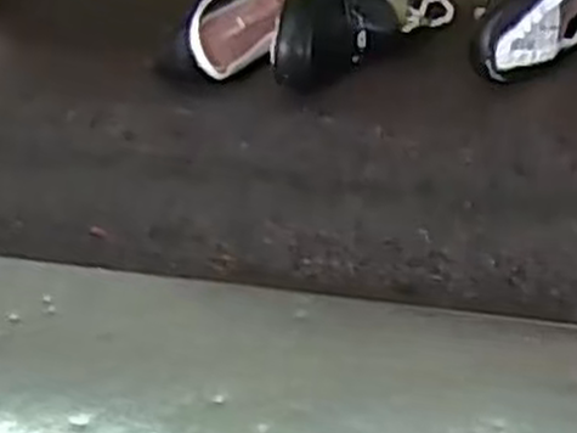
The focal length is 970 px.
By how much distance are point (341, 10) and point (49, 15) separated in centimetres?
36.9

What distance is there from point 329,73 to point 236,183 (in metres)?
0.165

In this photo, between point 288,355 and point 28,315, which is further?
point 28,315

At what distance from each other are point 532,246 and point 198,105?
0.365 m

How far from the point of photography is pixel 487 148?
2.639 feet

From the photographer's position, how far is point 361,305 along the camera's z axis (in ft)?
1.933

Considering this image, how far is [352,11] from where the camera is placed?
921mm

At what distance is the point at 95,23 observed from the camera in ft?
3.496

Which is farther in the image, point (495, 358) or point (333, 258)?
point (333, 258)

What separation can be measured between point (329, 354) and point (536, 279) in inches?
7.28

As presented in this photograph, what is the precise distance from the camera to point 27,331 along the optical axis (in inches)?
24.34

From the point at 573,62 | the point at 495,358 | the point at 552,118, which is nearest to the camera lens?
the point at 495,358

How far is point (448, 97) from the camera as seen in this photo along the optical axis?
878mm

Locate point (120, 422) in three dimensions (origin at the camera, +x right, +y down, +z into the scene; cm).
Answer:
(-9.2, 11.3, 54.0)

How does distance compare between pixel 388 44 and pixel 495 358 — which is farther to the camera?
pixel 388 44

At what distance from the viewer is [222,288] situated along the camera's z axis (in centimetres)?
62.0

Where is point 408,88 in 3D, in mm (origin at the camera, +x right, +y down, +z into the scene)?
(111, -118, 890)

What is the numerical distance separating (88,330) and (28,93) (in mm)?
426

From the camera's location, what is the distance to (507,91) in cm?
88.1

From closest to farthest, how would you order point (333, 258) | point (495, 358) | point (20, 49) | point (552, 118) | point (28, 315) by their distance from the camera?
1. point (495, 358)
2. point (28, 315)
3. point (333, 258)
4. point (552, 118)
5. point (20, 49)

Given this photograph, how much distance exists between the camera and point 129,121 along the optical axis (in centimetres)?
90.8

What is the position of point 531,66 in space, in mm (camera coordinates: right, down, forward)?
(226, -140, 887)

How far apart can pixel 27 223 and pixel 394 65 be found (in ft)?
1.199
